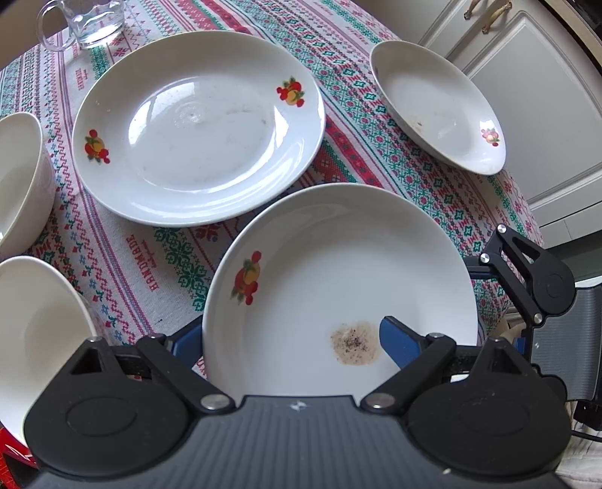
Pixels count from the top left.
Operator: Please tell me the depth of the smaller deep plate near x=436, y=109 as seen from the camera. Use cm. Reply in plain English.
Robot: The depth is 25.8 cm.
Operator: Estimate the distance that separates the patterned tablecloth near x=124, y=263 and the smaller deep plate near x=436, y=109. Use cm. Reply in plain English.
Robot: ~33.2 cm
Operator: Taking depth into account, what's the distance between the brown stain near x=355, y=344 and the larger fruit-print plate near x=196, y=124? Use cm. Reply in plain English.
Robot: Around 19.5 cm, point to point.
